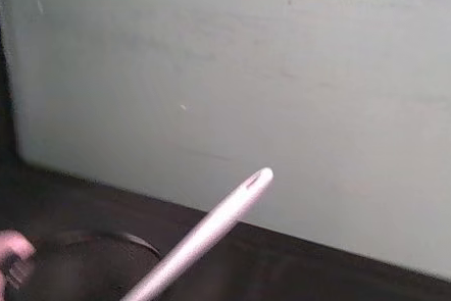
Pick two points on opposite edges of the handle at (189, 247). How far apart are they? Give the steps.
Physical span: about 1.3 cm
Edge pixels: (182, 240), (199, 257)
Span in pixels = sqrt((199 - 182)^2 + (257 - 240)^2) = 24 px
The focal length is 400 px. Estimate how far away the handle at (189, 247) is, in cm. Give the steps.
Distance = focal length * physical span / span in pixels = 400 * 1.3 / 24 = 21.7 cm
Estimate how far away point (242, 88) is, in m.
0.744
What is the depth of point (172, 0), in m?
0.721
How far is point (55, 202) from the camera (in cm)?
47.5
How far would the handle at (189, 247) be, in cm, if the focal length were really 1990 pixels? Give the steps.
Distance = focal length * physical span / span in pixels = 1990 * 1.3 / 24 = 107.8 cm
